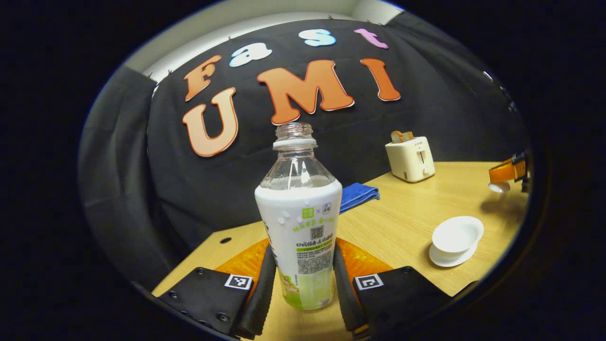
Q1. Let me know the depth of pixel (285, 120). In centimeters, please.
A1. 54.0 centimeters

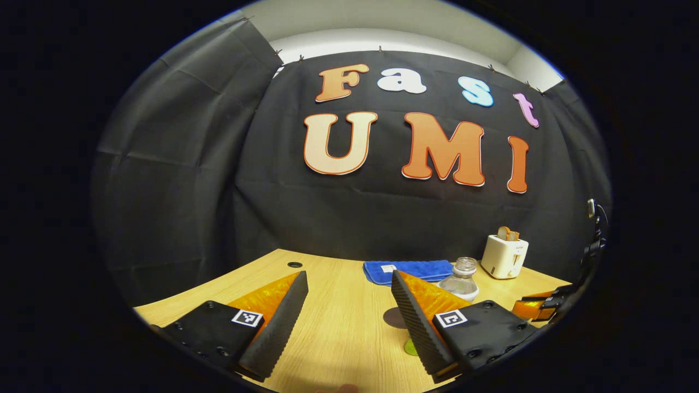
Q2. Let me know the depth of the table near (338, 327). In centimeters, please.
A2. 24.7 centimeters

